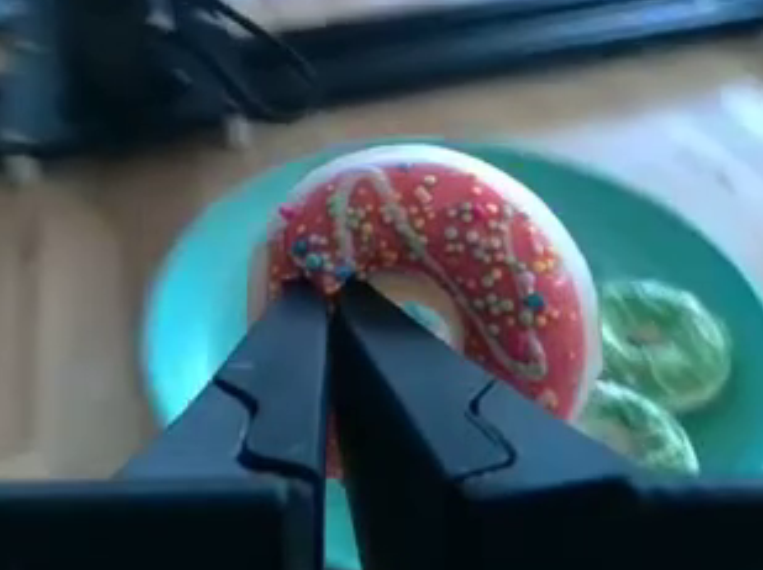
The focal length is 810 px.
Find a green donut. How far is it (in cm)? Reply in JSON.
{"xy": [667, 336], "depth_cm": 25.2}
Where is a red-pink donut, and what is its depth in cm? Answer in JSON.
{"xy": [421, 210], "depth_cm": 10.7}
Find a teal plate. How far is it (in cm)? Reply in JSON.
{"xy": [638, 243], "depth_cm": 29.2}
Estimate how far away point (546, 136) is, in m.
0.39
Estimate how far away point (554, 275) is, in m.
0.10
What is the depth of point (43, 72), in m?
0.44
